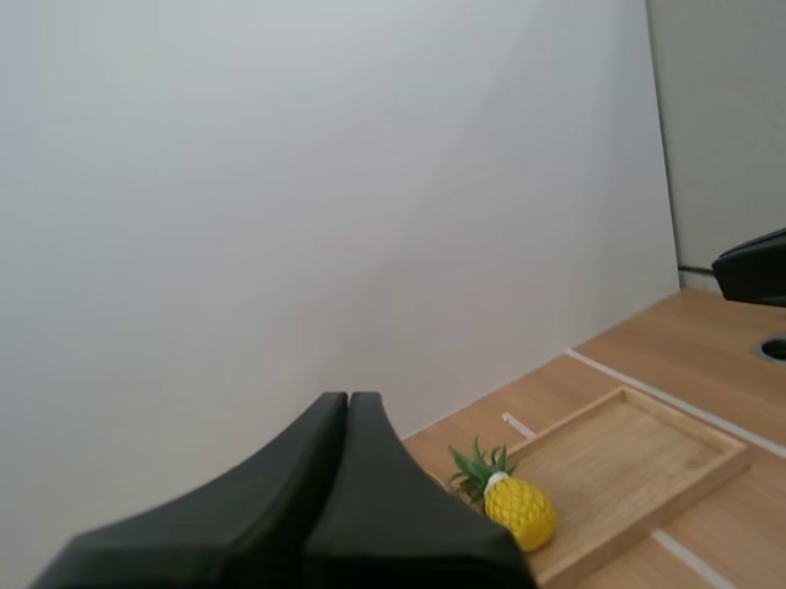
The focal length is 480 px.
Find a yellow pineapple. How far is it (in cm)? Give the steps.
Pixel: (513, 502)
Endpoints: (473, 457), (546, 542)
Size in pixels = sqrt((546 - 473)^2 + (542 - 457)^2) = 112 px
Real size: about 11.2 cm
Distance = focal length * real size / size in pixels = 480 * 11.2 / 112 = 48.0 cm
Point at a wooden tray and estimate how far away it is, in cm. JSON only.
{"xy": [623, 465], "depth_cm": 51.2}
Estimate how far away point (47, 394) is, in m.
0.503
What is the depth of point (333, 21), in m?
0.525
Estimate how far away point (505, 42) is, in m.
0.607
